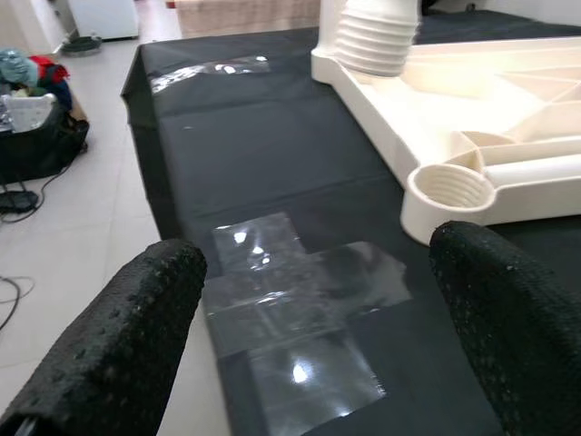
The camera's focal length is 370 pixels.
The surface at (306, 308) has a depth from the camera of 9.1 inches.
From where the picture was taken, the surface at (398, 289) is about 9.5 inches away.
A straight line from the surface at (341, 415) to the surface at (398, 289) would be 3.5 inches long.
